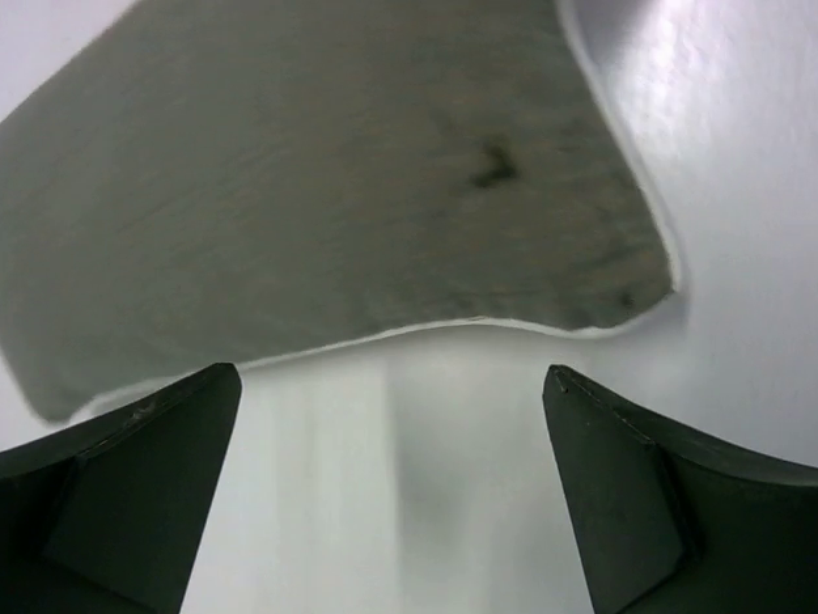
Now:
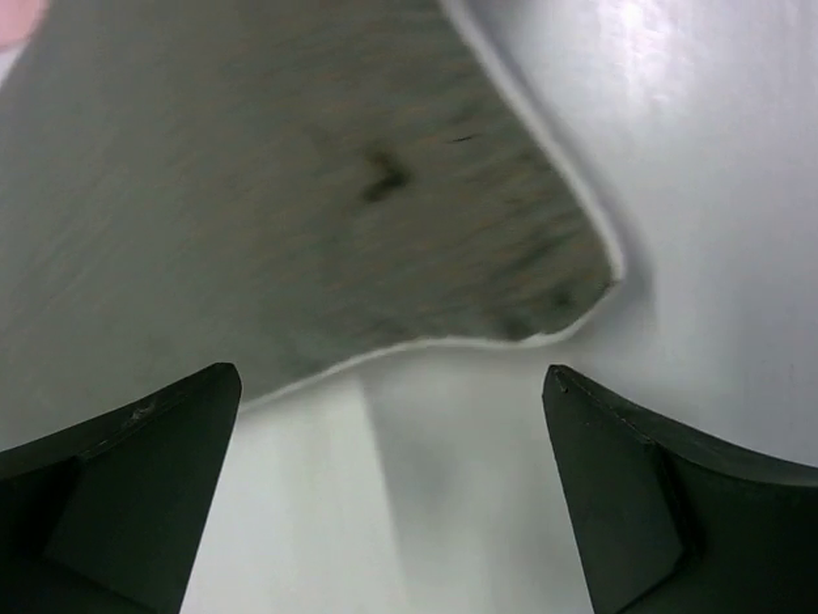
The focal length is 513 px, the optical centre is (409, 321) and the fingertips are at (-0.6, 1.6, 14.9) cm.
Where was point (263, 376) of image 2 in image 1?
[322, 329]
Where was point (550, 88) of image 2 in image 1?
[631, 118]
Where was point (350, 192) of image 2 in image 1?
[460, 176]
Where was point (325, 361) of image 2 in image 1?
[385, 324]
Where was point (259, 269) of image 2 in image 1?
[352, 230]
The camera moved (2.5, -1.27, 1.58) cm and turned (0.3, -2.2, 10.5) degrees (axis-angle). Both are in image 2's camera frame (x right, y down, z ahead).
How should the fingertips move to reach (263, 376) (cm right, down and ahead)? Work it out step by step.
Match in image 1: (322, 329)
Lens distortion: small
Corrected for the turn = (322, 329) rotated by (-0.3, 2.2, -10.5) degrees = (345, 345)
Disparity in x = 345 - 263 = 82 px
Pixels from centre = 345 - 409 = -64 px
Depth = (focal length · move right - pixels from centre · move ahead) / disparity = (513 · 2.5 - (-64) · 1.58) / 82 = (1282.5 - (-101.12)) / 82 = 1383.62 / 82 = 16.9 cm
Right of the camera = (x - centre x) · depth / focal length = (263 - 409) · 16.9 / 513 = -4.8 cm
Down from the camera = (y - centre y) · depth / focal length = (376 - 321) · 16.9 / 513 = 1.8 cm
From the fingertips = (right, down, depth) - fingertips = (-4.8, 1.8, 16.9) - (-0.6, 1.6, 14.9) = (-4.2, 0.2, 2.0) cm
Between the fingers? maybe
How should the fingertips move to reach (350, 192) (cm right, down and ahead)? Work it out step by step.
Match in image 1: (460, 176)
Lens distortion: small
Corrected for the turn = (460, 176) rotated by (-0.3, 2.2, -10.5) degrees = (453, 170)
Disparity in x = 453 - 350 = 103 px
Pixels from centre = 453 - 409 = 44 px
Depth = (focal length · move right - pixels from centre · move ahead) / disparity = (513 · 2.5 - 44 · 1.58) / 103 = (1282.5 - 69.52) / 103 = 1212.98 / 103 = 11.8 cm
Right of the camera = (x - centre x) · depth / focal length = (350 - 409) · 11.8 / 513 = -1.4 cm
Down from the camera = (y - centre y) · depth / focal length = (192 - 321) · 11.8 / 513 = -3.0 cm
From the fingertips = (right, down, depth) - fingertips = (-1.4, -3.0, 11.8) - (-0.6, 1.6, 14.9) = (-0.8, -4.6, -3.1) cm
Between the fingers? no
